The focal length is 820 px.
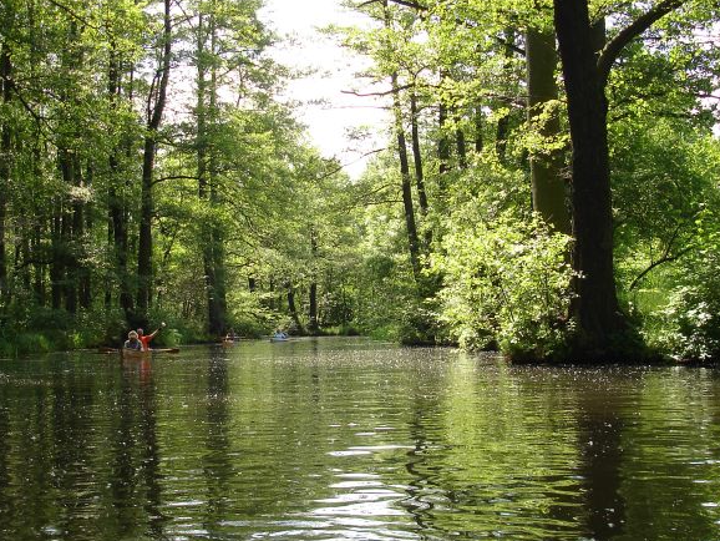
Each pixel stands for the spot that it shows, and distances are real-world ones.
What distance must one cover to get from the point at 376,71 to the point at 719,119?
33.2ft

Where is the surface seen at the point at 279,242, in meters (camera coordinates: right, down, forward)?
(-4.12, -1.43, 41.99)

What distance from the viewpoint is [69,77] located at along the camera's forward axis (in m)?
20.7

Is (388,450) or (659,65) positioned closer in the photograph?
(388,450)

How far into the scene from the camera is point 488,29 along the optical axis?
15841 mm

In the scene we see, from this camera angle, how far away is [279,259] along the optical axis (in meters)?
40.4

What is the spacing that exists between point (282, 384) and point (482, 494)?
852cm

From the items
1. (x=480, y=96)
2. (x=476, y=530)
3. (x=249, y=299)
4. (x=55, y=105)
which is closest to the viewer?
(x=476, y=530)

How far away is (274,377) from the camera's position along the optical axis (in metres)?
14.8

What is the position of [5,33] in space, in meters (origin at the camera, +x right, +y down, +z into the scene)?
(-8.25, -5.52, 18.84)

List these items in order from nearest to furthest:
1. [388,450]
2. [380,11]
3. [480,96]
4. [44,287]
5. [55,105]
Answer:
1. [388,450]
2. [480,96]
3. [55,105]
4. [380,11]
5. [44,287]

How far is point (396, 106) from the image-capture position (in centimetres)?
2701

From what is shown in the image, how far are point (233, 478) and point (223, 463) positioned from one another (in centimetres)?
57

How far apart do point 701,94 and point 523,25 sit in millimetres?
4605

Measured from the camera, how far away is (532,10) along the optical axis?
14904 mm

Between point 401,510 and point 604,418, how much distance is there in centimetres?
389

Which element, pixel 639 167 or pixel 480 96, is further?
pixel 639 167

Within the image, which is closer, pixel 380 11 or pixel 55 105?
pixel 55 105

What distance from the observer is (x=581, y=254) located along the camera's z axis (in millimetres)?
14629

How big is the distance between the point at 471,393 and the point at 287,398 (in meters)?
2.36

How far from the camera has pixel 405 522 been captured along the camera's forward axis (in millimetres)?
4137

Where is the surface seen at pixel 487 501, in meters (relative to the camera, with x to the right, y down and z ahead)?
(0.69, 1.26, 4.52)

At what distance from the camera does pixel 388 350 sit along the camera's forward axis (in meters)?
25.4
